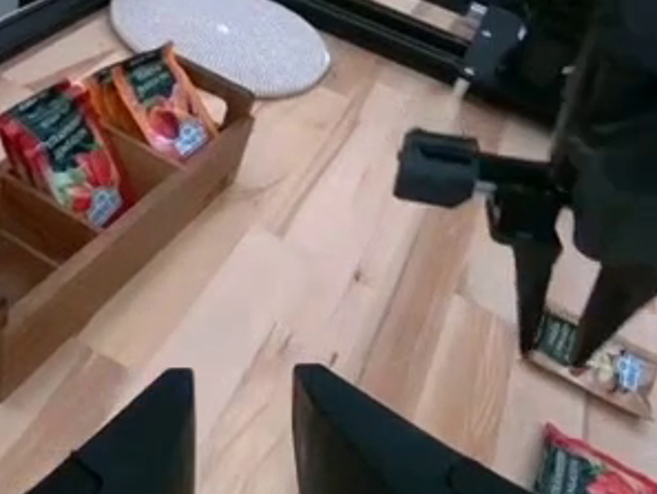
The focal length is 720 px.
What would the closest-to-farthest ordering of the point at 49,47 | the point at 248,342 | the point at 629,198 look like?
the point at 629,198 → the point at 248,342 → the point at 49,47

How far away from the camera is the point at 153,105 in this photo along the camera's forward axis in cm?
41.8

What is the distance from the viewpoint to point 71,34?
1.854 feet

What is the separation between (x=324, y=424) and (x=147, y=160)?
1.119 ft

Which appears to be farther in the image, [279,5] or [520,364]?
[279,5]

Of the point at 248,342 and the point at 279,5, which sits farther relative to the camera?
the point at 279,5

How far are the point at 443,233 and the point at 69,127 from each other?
0.27m

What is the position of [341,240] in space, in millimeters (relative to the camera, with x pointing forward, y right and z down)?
(480, 6, -4)

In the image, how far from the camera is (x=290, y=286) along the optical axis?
429mm

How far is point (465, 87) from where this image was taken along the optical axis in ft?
2.30

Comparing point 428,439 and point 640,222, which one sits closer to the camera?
point 428,439

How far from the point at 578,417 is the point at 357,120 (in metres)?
0.29

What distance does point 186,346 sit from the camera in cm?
36.6

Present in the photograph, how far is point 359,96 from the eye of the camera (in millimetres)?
640

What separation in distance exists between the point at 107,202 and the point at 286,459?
168 mm

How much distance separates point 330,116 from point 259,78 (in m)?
0.07

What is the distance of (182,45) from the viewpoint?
0.59m

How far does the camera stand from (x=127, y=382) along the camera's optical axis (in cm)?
33.6

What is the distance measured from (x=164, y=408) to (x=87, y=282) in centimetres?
26.3

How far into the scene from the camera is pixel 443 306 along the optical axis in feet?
1.52

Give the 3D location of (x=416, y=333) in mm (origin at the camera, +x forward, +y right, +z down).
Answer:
(437, 49, 51)

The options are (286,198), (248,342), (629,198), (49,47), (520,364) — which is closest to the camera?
(629,198)

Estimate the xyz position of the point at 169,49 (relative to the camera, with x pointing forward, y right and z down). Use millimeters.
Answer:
(450, -101, -125)
